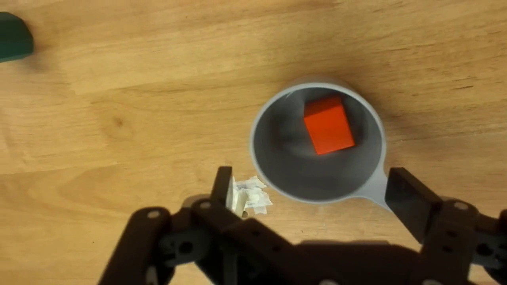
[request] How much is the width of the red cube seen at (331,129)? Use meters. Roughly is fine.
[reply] 0.03
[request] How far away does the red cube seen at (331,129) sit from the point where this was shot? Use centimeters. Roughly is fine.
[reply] 20
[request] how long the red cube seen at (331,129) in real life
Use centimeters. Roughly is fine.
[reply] 4
